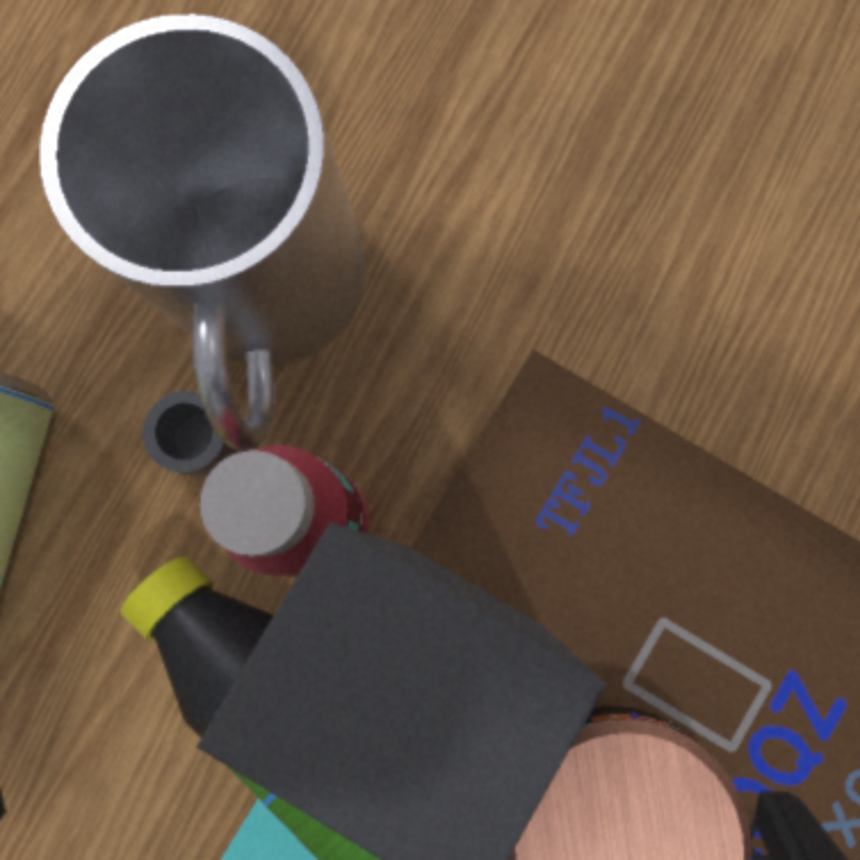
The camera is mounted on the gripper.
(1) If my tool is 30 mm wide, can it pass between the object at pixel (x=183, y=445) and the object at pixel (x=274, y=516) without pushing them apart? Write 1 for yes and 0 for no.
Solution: 0
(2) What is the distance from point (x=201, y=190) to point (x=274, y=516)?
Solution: 162 mm
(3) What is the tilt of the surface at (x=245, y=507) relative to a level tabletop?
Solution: 0 degrees
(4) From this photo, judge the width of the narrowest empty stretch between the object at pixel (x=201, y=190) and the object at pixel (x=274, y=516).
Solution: 4 mm
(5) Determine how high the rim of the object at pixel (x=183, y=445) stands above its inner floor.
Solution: 17 mm
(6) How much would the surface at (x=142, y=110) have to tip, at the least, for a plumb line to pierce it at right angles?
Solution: 90 degrees
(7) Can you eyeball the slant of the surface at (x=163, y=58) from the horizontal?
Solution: 90 degrees
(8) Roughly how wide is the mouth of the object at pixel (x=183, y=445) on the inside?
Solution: 22 mm
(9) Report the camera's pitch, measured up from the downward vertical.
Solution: 11 degrees
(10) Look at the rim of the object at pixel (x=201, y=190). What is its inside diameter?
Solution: 74 mm
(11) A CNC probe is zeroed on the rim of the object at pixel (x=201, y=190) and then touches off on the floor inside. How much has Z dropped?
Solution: 85 mm
